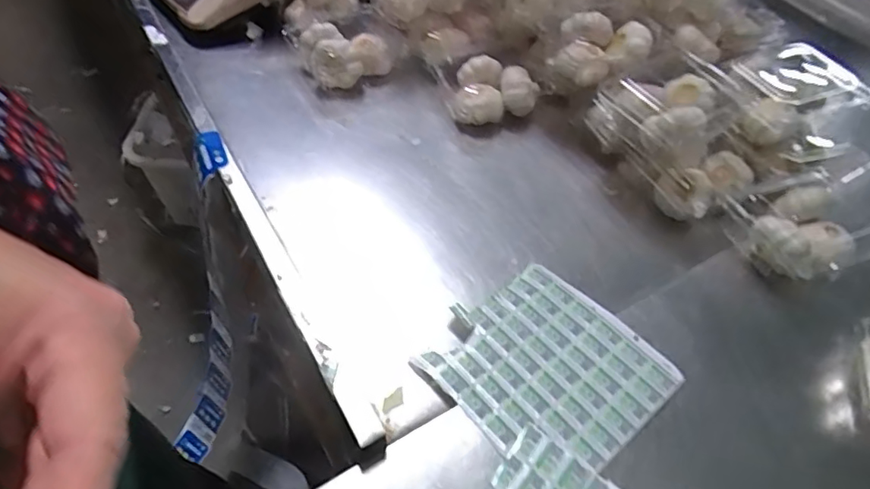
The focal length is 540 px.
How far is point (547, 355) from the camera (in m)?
0.47
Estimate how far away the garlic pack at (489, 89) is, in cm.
67.4
